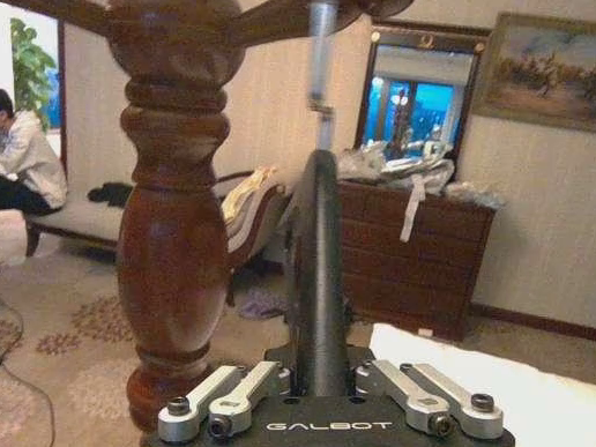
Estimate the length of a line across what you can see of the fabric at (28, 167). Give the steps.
Physical size ~ 55.1 cm
Edges: (7, 134), (53, 208)
Apparent size = sqrt((53 - 7)**2 + (208 - 134)**2) = 87 px
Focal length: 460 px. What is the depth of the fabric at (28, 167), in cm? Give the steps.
Distance = focal length * physical size / apparent size = 460 * 55.1 / 87 = 291.3 cm
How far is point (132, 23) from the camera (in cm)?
27.2
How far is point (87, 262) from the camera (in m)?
3.379
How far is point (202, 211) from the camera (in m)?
0.325
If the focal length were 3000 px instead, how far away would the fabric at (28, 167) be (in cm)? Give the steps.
Distance = focal length * physical size / apparent size = 3000 * 55.1 / 87 = 1900.0 cm
